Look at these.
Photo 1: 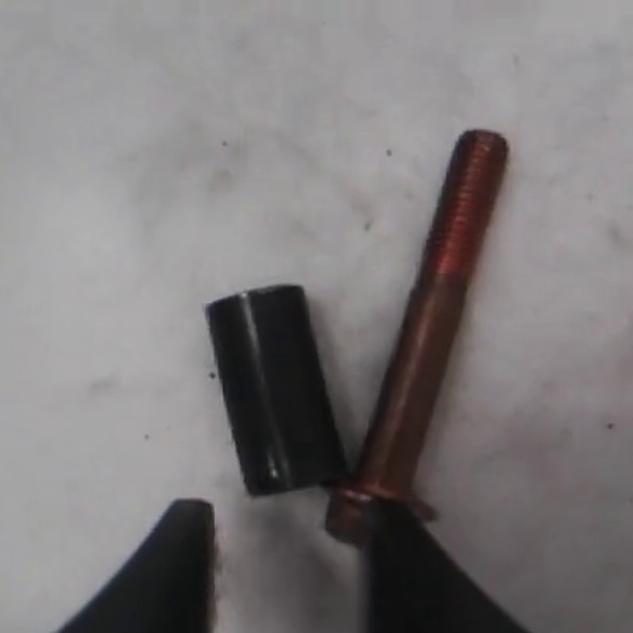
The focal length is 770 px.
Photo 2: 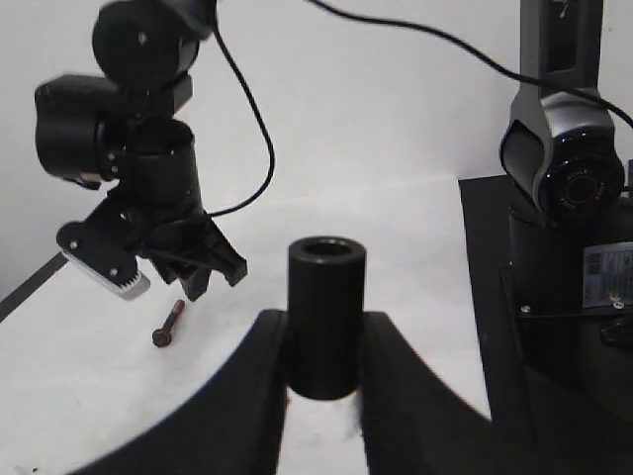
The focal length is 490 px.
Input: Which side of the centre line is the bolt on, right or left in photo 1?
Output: right
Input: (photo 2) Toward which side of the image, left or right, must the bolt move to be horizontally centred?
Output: right
